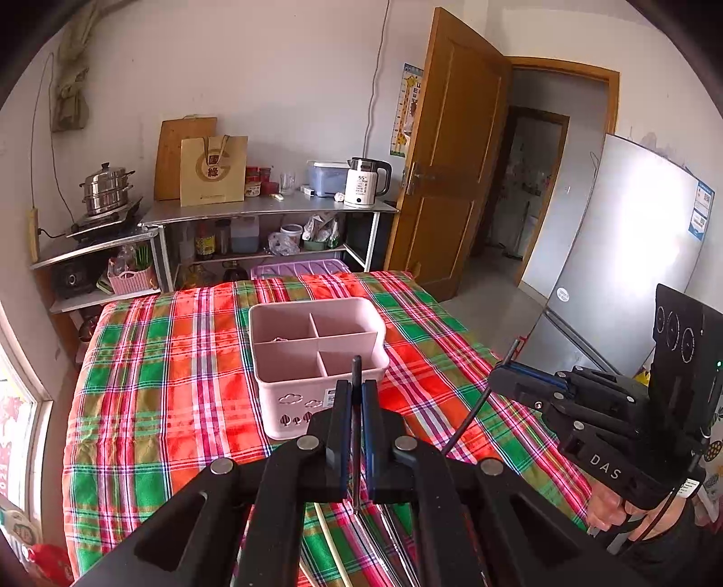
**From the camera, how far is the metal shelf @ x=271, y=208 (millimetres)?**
In this image, the depth of the metal shelf @ x=271, y=208 is roughly 1088 mm.

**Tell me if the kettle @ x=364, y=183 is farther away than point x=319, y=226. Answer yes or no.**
no

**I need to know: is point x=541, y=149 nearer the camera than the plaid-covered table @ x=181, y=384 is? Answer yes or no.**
no

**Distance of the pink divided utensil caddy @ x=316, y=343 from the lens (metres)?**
The pink divided utensil caddy @ x=316, y=343 appears at a camera distance of 0.308 m.

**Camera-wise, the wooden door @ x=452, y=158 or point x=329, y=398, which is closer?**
Comparing the wooden door @ x=452, y=158 with point x=329, y=398, the nearer to the camera is point x=329, y=398.

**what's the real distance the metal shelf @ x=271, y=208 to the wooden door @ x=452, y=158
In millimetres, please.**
A straight line from the metal shelf @ x=271, y=208 to the wooden door @ x=452, y=158 would be 1028 mm long.

